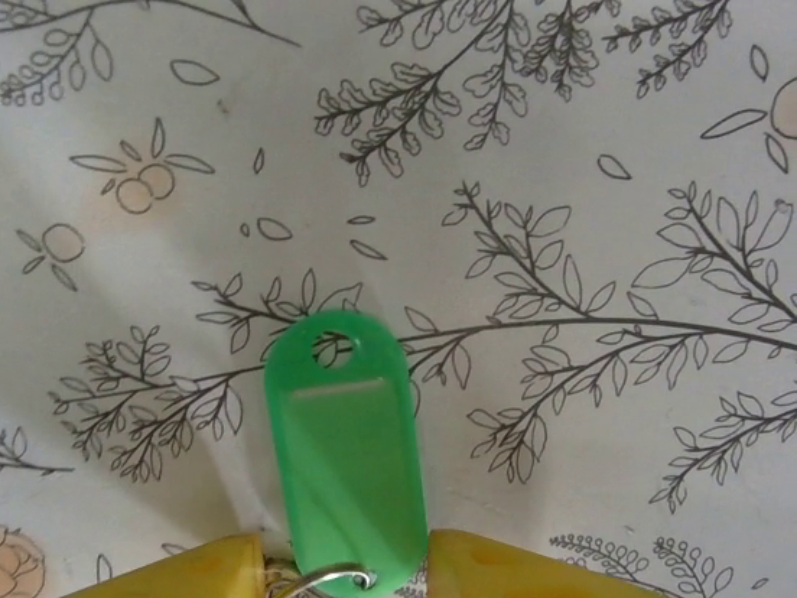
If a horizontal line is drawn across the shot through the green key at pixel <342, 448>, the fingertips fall below it.
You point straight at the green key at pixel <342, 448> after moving 0.1 cm left and 2.1 cm up.
